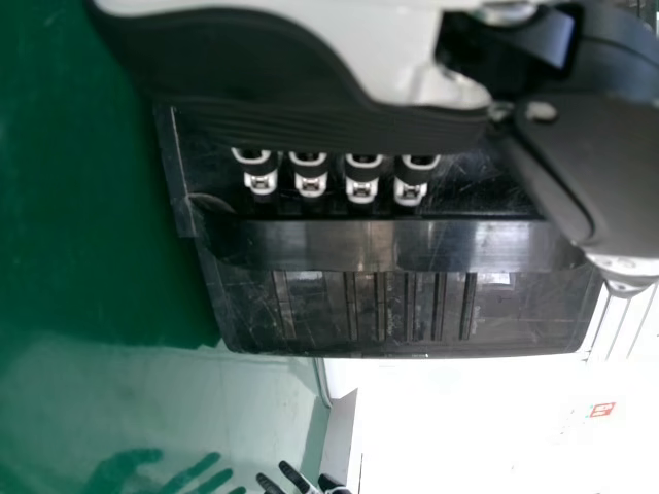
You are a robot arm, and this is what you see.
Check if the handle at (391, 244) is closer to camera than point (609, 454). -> Yes.
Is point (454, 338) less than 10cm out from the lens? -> No.
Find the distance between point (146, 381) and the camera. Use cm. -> 19cm.
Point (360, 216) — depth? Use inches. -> 7in.
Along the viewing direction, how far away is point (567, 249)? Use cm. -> 17cm.
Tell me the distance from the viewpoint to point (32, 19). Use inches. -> 4in.
